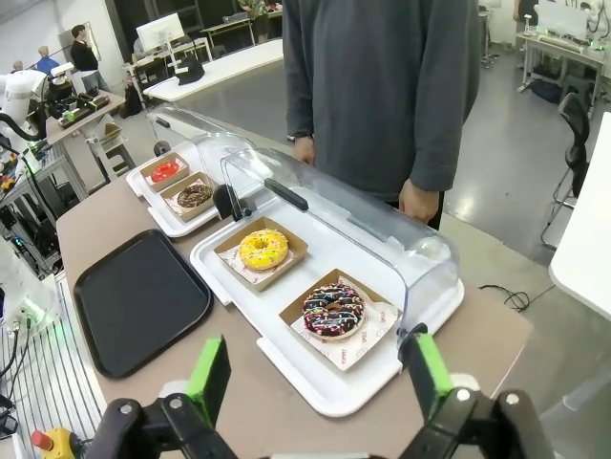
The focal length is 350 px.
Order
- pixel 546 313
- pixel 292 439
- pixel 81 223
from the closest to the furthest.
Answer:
pixel 292 439 → pixel 81 223 → pixel 546 313

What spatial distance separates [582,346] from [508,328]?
1.20m

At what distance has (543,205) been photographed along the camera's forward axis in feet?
6.08

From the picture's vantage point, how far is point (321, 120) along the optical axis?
774 millimetres

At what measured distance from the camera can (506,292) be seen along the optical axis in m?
1.44

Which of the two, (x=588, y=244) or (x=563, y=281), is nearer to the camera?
(x=563, y=281)

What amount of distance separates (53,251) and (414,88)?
2547 mm

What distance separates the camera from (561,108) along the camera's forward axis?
124.3 cm

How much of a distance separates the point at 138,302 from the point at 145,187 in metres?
0.44

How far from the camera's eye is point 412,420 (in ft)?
1.30

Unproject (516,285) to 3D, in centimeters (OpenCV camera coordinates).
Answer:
(102.7, 23.8, 145.8)

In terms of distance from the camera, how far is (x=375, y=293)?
0.52 m

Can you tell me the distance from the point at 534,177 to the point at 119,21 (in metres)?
6.33

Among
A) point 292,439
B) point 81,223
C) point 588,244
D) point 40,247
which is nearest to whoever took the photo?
point 292,439

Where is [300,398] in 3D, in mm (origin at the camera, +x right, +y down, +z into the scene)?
(-8, 227, 448)

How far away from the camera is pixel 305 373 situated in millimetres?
461

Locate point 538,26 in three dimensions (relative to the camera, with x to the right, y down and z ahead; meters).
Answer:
(2.478, -2.235, 2.556)

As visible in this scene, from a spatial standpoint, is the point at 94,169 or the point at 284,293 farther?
the point at 94,169

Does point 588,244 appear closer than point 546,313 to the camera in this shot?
Yes

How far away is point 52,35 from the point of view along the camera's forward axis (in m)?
3.94

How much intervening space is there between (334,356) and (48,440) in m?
0.62

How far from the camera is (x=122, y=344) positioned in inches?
21.93

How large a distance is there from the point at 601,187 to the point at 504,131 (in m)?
2.28
